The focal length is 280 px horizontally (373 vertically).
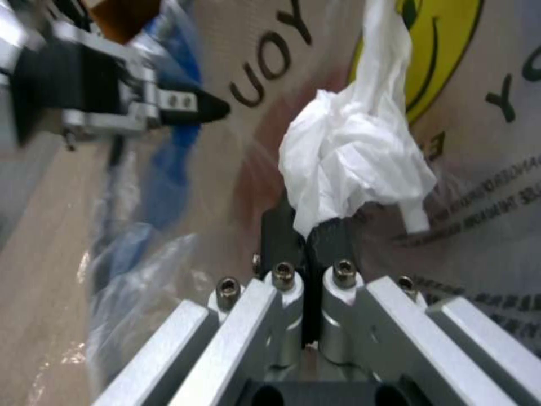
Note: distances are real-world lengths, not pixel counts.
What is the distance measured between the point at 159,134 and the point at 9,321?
41.31 inches

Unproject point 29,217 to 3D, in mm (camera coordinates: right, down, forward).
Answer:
(-993, 51, 1117)

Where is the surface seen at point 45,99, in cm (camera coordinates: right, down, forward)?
(-11.6, -3.9, 14.0)

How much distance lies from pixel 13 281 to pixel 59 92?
3.802 feet

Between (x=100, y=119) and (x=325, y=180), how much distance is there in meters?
0.124

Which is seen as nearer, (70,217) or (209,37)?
(209,37)

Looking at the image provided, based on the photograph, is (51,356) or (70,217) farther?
(70,217)

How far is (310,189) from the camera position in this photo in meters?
0.113

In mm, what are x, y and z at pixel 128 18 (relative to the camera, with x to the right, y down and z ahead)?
(-755, -726, 1441)

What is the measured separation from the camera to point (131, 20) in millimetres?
1459

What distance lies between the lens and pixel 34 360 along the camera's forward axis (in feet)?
2.443

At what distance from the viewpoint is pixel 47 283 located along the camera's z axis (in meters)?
0.880

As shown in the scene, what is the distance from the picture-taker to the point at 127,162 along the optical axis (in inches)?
7.01

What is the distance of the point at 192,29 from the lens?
7.34 inches

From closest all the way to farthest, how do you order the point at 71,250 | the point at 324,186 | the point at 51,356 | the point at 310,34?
the point at 324,186, the point at 310,34, the point at 51,356, the point at 71,250

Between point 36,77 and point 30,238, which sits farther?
point 30,238

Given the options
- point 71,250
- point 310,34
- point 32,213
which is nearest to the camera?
point 310,34

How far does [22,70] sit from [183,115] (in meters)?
0.084

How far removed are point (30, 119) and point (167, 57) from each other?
0.082 m

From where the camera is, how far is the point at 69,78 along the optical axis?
0.138 meters

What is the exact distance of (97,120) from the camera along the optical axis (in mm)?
147

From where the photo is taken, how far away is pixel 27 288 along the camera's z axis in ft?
2.964
